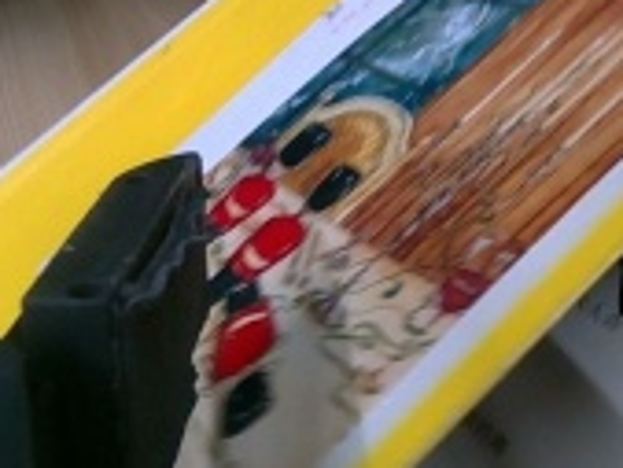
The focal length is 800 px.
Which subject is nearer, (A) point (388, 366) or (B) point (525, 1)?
(A) point (388, 366)

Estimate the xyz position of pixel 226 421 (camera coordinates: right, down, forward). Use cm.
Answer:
(-1.1, 2.5, 11.2)

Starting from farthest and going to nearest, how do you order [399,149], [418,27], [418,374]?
[418,27]
[399,149]
[418,374]

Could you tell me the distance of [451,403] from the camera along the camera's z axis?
9.9cm

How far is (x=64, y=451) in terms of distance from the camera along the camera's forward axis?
71mm

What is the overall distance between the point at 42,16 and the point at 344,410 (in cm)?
27.3

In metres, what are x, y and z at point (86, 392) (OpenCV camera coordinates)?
(-0.019, 0.013, 0.069)

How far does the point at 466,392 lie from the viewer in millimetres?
98

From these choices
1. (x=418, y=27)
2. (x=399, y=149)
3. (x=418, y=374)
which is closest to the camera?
(x=418, y=374)

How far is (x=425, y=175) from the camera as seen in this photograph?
12.9cm

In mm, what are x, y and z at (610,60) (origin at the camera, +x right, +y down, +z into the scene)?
(47, -27, 122)

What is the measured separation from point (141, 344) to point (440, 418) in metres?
0.042

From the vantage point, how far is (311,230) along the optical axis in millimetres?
135

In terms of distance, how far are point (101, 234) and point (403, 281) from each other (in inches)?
1.97

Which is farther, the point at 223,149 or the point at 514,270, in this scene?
the point at 223,149

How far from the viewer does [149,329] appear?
0.242 ft

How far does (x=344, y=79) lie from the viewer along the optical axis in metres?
0.159

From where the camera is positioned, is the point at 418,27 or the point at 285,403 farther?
the point at 418,27

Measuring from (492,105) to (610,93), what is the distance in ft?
0.067

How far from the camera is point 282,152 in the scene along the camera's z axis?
15.4cm

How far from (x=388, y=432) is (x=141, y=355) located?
4.1cm

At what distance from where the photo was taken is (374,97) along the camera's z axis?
0.489 ft
